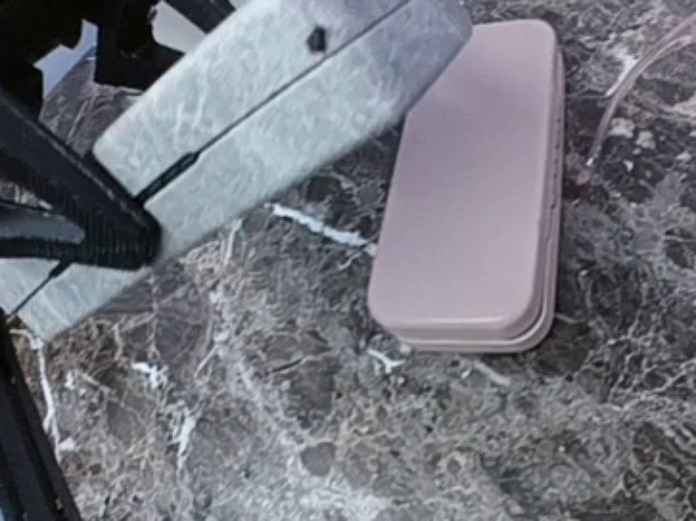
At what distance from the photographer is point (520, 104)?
10.80 inches

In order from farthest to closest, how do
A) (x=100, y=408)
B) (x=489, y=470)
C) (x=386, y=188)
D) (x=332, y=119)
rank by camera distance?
1. (x=100, y=408)
2. (x=386, y=188)
3. (x=489, y=470)
4. (x=332, y=119)

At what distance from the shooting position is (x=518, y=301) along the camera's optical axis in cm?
23.1

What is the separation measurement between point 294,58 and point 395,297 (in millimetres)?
157

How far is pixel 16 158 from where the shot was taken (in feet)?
0.427

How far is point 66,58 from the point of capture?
23.49 inches

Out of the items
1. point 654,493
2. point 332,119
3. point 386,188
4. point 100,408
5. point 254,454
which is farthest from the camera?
point 100,408

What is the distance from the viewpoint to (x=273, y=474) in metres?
0.279

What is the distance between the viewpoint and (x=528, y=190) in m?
0.252

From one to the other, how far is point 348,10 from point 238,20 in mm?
20

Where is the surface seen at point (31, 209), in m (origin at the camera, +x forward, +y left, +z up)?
(0.154, 0.080, 0.014)

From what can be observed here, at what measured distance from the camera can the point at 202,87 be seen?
121mm

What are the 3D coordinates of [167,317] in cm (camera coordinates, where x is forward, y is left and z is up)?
(35.6, 10.0, -3.0)

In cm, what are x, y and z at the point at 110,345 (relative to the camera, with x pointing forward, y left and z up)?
(36.8, 14.0, -4.8)

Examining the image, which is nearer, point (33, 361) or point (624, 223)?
point (624, 223)

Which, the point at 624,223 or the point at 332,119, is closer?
the point at 332,119

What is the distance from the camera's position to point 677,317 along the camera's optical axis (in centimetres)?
22.9

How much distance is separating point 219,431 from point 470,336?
0.135 metres

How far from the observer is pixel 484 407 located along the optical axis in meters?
0.249

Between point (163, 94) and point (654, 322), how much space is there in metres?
0.196

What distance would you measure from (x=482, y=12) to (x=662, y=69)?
117 mm

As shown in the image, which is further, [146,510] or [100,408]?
[100,408]
